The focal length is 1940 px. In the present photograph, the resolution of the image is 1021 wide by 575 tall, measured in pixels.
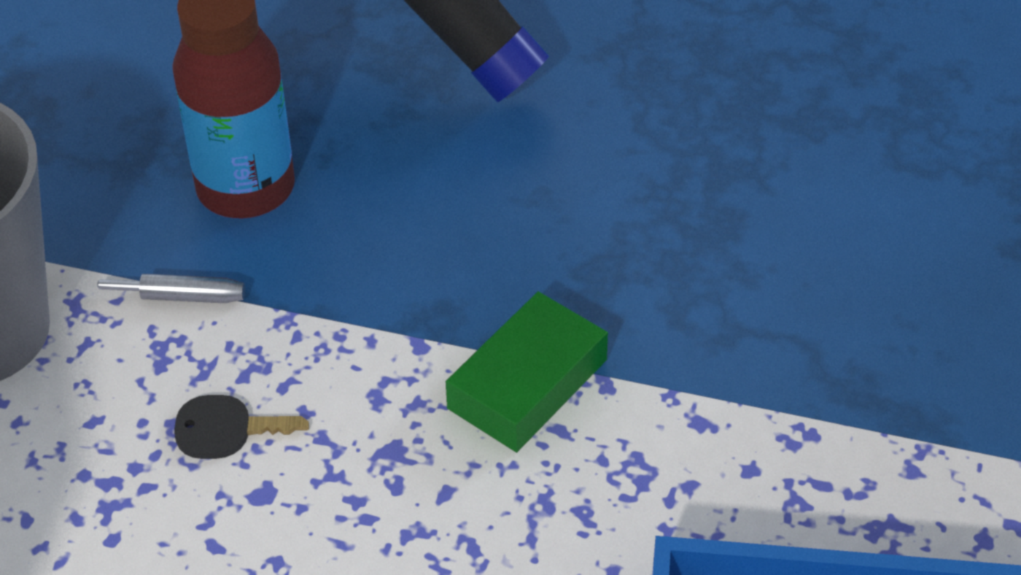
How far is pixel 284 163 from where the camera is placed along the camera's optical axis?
80.2 centimetres

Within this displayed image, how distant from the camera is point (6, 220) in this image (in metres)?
0.687

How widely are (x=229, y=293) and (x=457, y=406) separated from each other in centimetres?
10.7

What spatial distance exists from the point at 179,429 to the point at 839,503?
248 millimetres

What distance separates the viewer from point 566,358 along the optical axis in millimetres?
734

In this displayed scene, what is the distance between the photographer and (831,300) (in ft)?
2.546

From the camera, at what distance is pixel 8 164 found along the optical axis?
0.737 meters

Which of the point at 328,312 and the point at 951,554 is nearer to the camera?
the point at 951,554

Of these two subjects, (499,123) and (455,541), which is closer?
(455,541)

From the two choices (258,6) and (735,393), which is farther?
(258,6)

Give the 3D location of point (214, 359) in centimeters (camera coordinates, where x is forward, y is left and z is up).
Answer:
(75.8, 11.6, -2.8)

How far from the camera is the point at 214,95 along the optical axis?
75.7cm

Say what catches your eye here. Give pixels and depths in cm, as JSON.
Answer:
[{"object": "key", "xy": [224, 426], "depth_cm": 73.2}, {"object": "block", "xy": [526, 371], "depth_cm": 73.0}]

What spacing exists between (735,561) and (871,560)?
1.79 inches

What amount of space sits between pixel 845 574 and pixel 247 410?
23.3cm

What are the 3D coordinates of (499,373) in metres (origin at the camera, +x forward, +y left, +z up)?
(0.729, 0.004, -0.032)

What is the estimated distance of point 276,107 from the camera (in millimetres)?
778

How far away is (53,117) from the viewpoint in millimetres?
850
